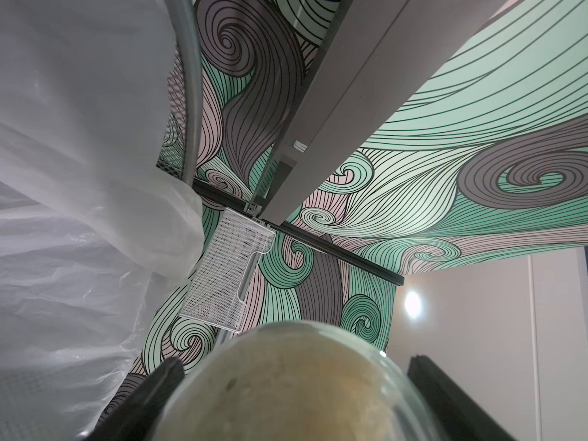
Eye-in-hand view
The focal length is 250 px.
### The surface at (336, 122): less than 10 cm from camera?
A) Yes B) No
B

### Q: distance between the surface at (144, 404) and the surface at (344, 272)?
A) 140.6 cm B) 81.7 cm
B

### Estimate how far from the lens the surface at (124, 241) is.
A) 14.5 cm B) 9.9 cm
A

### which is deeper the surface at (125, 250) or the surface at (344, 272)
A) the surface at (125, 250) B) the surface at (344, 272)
B

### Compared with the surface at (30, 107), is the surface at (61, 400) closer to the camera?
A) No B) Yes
A

